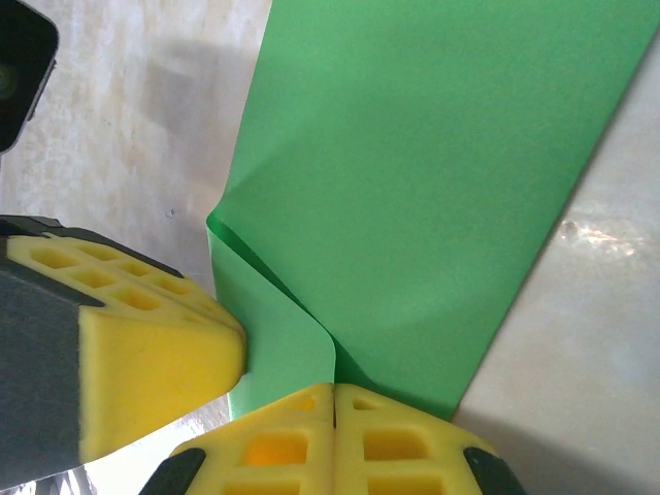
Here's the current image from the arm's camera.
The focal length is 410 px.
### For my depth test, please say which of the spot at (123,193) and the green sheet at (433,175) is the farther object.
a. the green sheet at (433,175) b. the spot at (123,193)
b. the spot at (123,193)

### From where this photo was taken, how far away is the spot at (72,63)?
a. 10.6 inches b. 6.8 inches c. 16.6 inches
a. 10.6 inches

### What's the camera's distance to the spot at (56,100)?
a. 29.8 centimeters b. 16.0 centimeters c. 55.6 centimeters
a. 29.8 centimeters

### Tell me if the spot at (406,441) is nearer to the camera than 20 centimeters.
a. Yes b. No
a. Yes

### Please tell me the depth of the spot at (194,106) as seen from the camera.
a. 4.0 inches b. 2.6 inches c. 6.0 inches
c. 6.0 inches

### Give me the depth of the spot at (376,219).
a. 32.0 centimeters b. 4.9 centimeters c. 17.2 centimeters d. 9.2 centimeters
d. 9.2 centimeters

